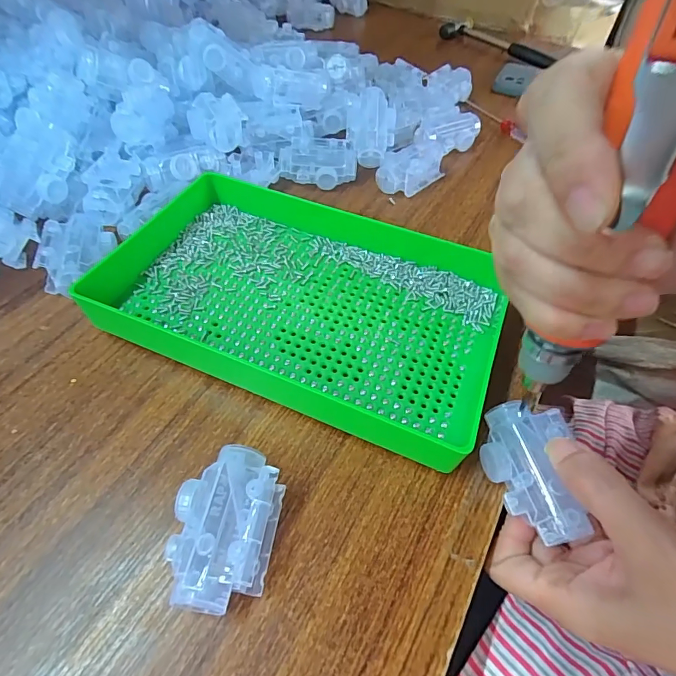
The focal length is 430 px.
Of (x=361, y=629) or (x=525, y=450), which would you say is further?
(x=525, y=450)

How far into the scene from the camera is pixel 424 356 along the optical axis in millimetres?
265

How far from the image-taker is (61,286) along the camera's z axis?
0.913 ft

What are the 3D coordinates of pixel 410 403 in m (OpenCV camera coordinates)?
(0.041, 0.038, 0.244)

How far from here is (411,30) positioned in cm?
66.5

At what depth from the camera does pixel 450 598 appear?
19.6 cm

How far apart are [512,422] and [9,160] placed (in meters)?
0.380

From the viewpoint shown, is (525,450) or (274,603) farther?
(525,450)

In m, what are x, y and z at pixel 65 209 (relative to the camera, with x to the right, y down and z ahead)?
(-0.208, -0.098, 0.324)

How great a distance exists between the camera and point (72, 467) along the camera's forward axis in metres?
0.223

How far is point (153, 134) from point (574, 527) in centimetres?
38.2

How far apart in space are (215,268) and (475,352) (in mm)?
184

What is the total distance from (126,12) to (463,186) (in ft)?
1.286

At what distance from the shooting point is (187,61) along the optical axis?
0.372 metres

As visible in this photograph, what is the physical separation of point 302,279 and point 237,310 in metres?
0.051

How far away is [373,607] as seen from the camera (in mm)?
192

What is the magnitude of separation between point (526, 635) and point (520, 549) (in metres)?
0.066

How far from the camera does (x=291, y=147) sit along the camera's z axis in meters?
0.378

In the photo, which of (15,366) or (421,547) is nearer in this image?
(421,547)

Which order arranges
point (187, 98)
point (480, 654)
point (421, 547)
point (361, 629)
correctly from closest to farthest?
point (361, 629), point (421, 547), point (480, 654), point (187, 98)

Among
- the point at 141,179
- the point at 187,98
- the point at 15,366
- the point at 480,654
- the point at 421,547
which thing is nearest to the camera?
the point at 421,547

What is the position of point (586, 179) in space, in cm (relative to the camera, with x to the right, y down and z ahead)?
(6.8, -4.3, 11.6)

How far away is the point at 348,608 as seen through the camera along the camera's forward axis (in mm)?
191
